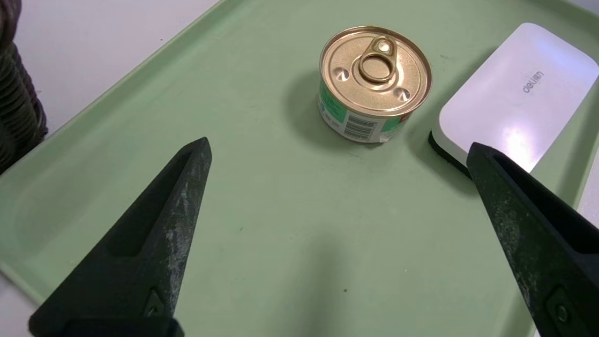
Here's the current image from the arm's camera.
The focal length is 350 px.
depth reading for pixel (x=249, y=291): 0.18 metres.
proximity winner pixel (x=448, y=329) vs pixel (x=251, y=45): Pixel (x=448, y=329).
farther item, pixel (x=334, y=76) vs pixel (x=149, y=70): Pixel (x=149, y=70).
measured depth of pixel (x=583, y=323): 0.07 metres.
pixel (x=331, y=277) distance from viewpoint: 0.18 metres.
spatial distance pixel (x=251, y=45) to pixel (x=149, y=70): 0.07 metres.
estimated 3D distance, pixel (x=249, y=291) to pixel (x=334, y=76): 0.12 metres.
